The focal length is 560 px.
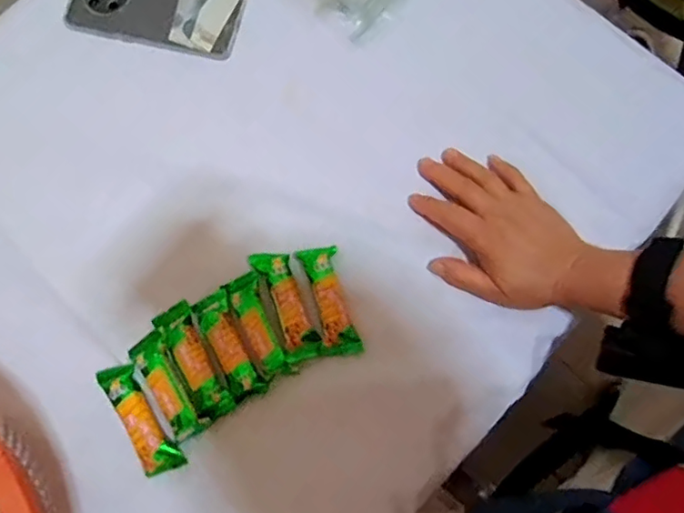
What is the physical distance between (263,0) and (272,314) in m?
0.303

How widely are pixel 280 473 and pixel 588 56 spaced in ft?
1.514

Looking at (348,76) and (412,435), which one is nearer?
(412,435)

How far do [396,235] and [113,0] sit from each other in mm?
344

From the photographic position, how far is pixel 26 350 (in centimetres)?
45.7

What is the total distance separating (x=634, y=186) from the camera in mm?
506

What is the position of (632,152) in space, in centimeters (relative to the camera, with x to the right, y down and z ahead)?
(26.7, -9.6, 51.2)

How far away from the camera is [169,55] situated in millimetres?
521

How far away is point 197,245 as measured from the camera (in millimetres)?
476

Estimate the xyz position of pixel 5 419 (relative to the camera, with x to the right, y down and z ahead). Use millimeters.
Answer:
(-268, 130, 443)

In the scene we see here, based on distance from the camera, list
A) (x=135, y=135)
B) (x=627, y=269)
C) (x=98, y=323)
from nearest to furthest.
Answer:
(x=627, y=269), (x=98, y=323), (x=135, y=135)

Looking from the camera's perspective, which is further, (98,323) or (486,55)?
(486,55)

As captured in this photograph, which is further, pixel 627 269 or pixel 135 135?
pixel 135 135

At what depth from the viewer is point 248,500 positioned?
0.420 meters

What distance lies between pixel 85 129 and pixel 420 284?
1.089 ft

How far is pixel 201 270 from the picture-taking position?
1.557ft

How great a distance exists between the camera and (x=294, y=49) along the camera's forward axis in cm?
52.8

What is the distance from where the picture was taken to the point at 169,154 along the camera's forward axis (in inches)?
20.06

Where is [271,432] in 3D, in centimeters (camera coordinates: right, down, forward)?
(-5.4, 13.4, 42.5)

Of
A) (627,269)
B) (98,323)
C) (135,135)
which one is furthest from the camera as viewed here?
(135,135)

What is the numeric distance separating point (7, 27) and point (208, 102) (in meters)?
0.197

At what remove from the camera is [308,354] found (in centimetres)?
44.4

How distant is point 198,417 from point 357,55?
0.352m
